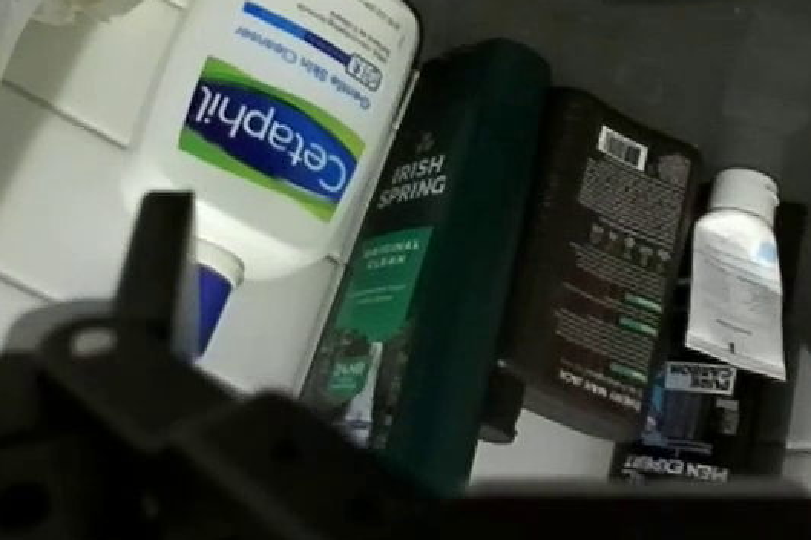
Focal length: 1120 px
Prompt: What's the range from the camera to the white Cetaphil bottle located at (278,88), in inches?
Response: 17.5 inches

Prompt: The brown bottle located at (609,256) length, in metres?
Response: 0.137 metres

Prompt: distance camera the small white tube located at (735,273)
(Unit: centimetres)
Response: 49.4 centimetres

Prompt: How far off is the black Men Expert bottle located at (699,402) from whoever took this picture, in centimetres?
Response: 47.7 centimetres

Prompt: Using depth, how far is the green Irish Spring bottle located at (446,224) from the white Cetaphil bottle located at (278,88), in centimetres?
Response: 8.8 centimetres

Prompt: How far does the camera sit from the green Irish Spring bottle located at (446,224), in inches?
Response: 17.9 inches

